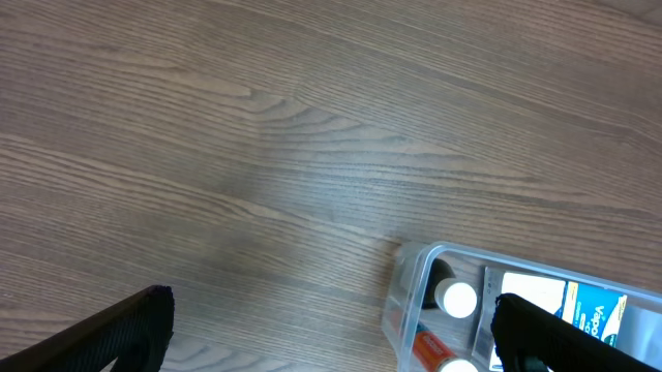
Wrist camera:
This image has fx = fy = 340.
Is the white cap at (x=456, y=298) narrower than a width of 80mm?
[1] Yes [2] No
1
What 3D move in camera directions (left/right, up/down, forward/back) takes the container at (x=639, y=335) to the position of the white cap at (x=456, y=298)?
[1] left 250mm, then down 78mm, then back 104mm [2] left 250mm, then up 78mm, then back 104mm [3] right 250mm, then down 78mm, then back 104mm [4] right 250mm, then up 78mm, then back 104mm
2
